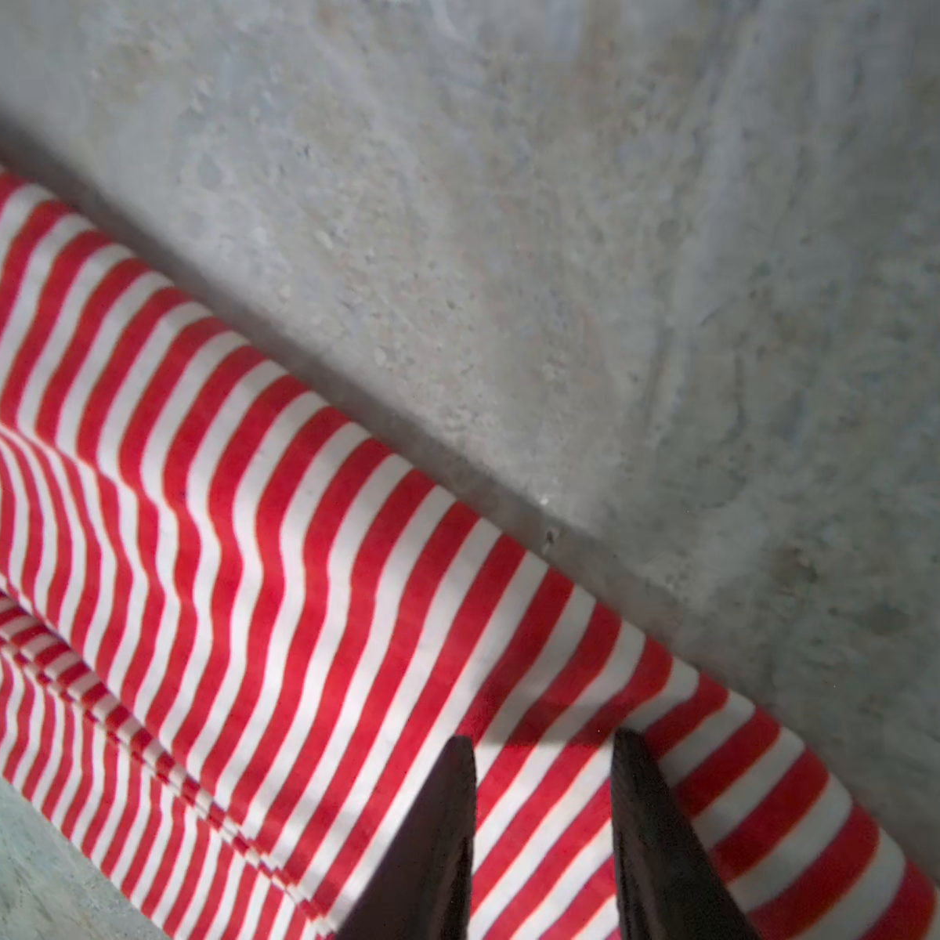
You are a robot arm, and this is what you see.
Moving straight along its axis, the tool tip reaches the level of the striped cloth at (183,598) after 31 mm.
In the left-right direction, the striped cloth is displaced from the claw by 76 mm left.
